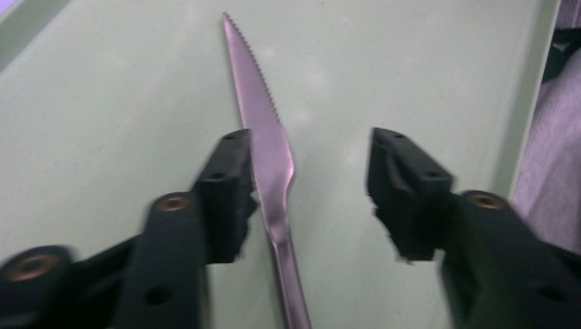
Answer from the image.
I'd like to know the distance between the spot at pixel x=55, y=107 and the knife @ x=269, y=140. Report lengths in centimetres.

About 10.4 centimetres.

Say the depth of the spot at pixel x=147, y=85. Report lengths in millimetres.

153 millimetres from the camera.

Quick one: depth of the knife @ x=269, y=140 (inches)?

Somewhere near 6.0 inches.

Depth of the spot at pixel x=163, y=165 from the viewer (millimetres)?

It's about 144 millimetres away.

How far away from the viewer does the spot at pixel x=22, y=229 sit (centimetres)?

It's roughly 12.7 centimetres from the lens.

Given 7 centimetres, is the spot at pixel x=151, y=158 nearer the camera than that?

No

